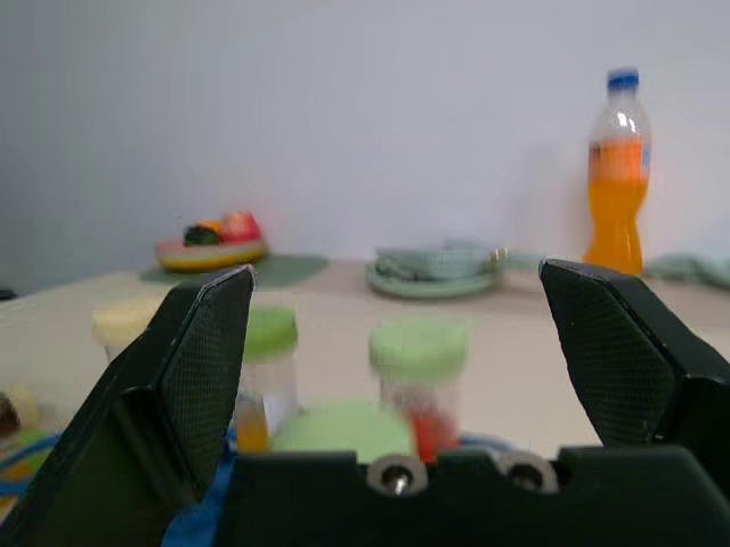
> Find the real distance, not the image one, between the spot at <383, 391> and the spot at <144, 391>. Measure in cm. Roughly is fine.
roughly 11 cm
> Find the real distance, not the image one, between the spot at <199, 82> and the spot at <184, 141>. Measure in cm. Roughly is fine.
roughly 12 cm
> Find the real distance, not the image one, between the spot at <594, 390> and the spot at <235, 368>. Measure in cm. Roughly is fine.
roughly 7 cm
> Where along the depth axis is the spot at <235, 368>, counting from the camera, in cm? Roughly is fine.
Maybe 9 cm.
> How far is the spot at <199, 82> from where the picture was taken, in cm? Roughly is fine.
About 84 cm.
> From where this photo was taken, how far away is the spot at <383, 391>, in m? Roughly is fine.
Looks like 0.16 m.
